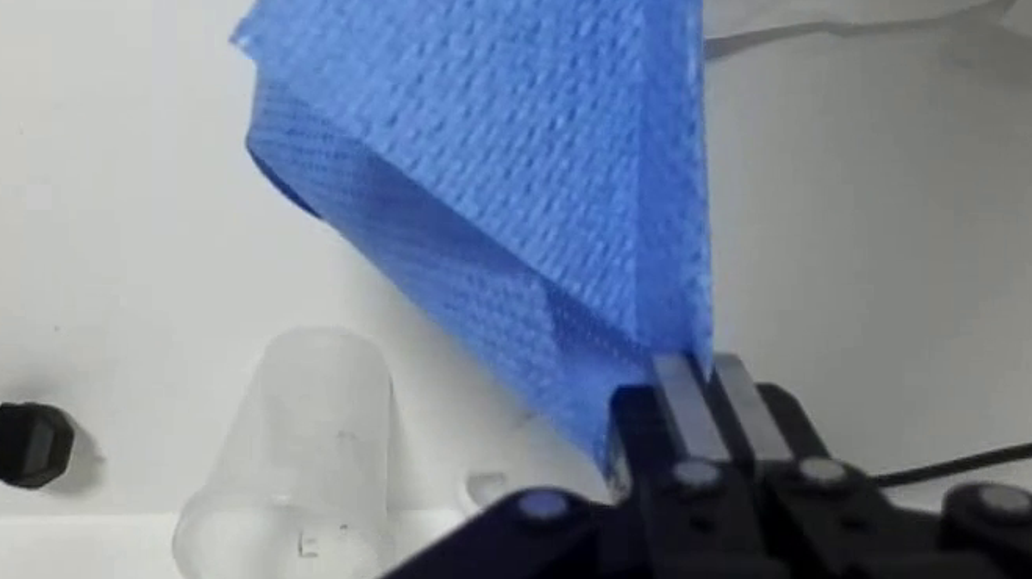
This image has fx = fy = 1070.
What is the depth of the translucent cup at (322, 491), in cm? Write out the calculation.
Real size ≈ 9.0 cm
Edges: (226, 442), (387, 524)
Size in pixels = √((387 - 226)² + (524 - 442)²) = 181 px
Depth = focal length × real size / size in pixels = 1070 × 9.0 / 181 = 53.2 cm
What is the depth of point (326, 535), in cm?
55.9
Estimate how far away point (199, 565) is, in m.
0.502
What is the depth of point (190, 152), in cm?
50.6
